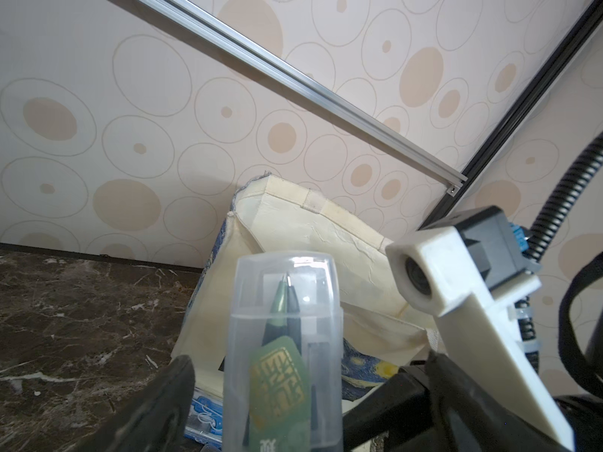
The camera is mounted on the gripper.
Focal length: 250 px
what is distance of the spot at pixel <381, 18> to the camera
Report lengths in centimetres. 44.1 centimetres.
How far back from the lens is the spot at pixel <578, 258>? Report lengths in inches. It's about 20.0 inches away.
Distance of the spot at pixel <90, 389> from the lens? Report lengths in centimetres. The spot at pixel <90, 389> sits about 33.4 centimetres away.
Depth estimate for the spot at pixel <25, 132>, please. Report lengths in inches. The depth is 15.1 inches.
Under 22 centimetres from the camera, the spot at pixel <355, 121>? Nope
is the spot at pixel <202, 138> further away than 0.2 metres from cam Yep
